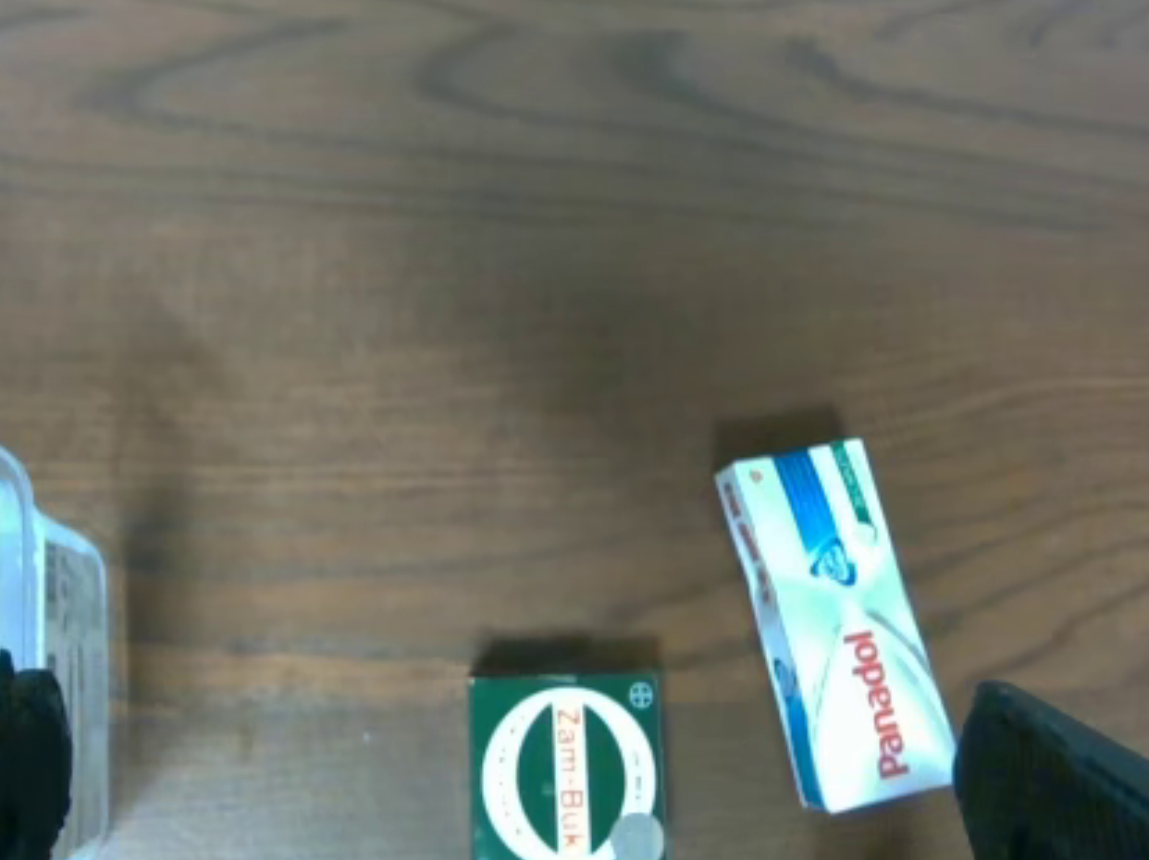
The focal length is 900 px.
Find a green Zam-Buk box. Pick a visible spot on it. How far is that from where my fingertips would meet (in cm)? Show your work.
Where the fingertips would meet: at (509, 751), depth ≈ 9.5 cm
Green Zam-Buk box: at (564, 731), depth ≈ 29.0 cm
Forward = object depth − fingertip depth = 29.0 − 9.5 = 19.5 cm
Right of the fingertips ≈ 1.8 cm
Down from the fingertips ≈ 6.5 cm
Distance = √(forward² + right² + down²) = √(19.5² + 1.8² + 6.5²) = 20.6 cm
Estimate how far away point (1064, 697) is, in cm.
33.6
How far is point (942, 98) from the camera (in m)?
0.405
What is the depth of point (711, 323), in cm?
36.4
